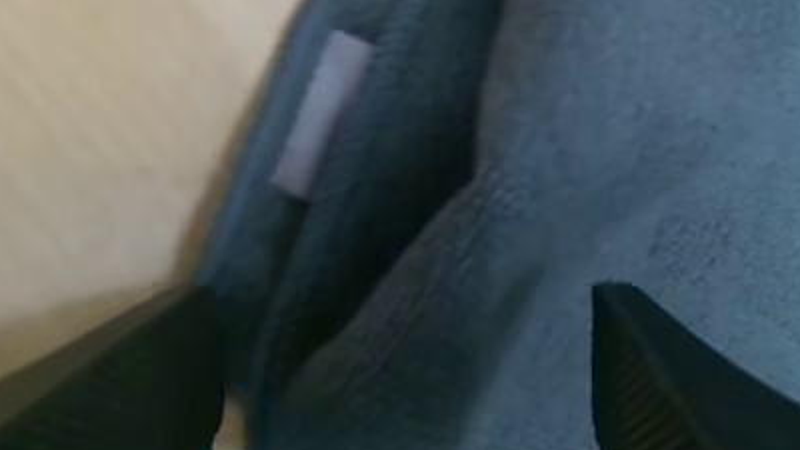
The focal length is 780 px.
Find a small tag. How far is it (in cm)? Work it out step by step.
Location: (345, 57)
Endpoints: (290, 194), (353, 39)
Span in the image = √((353 − 290)² + (194 − 39)²) = 167 px
Physical span ≈ 3.1 cm
Distance = focal length × physical span ÷ span in the image = 780 × 3.1 ÷ 167 = 14.5 cm
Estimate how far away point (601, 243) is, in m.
0.150
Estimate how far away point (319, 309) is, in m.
0.131
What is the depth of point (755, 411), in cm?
7.5
